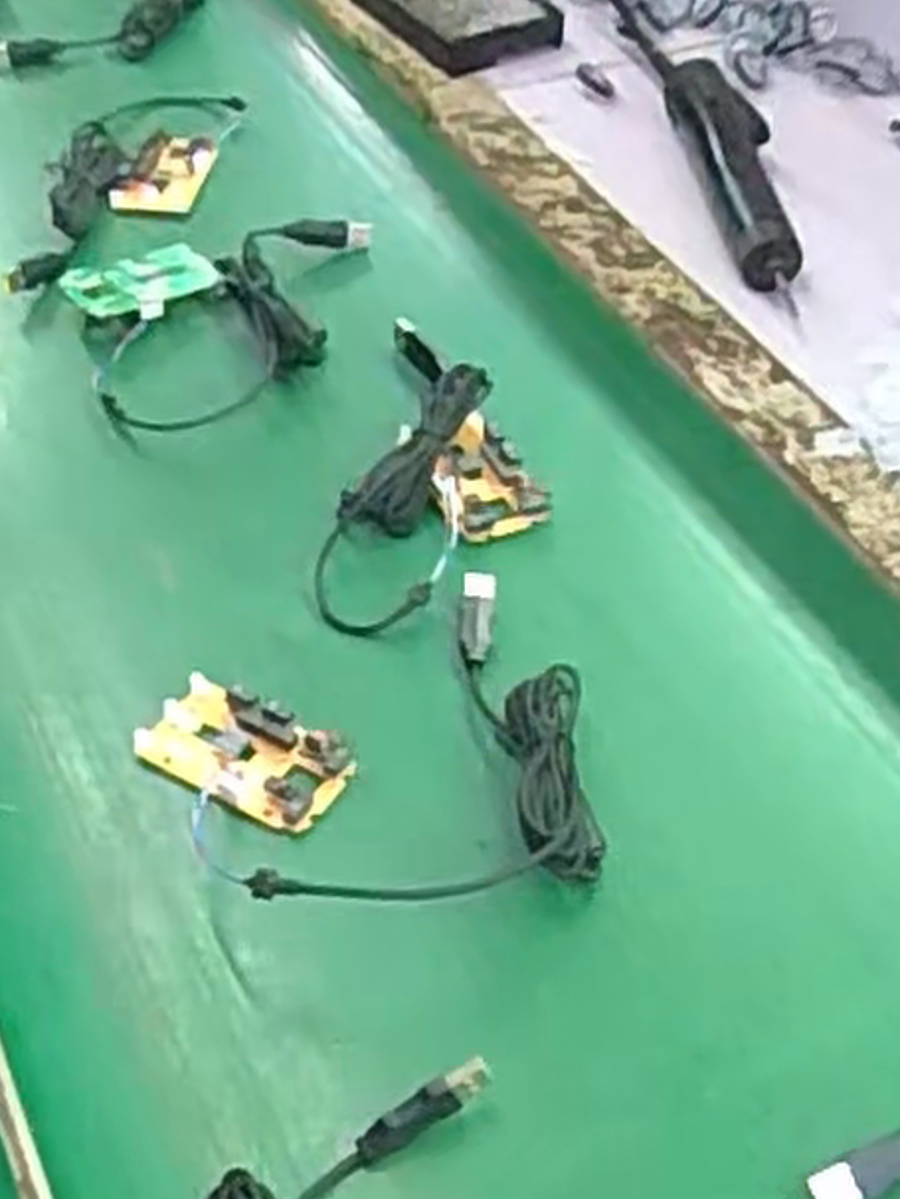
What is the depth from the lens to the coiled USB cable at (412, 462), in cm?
65.8
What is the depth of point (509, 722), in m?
0.519
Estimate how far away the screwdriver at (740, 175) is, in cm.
81.9
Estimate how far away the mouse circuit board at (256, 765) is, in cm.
55.3
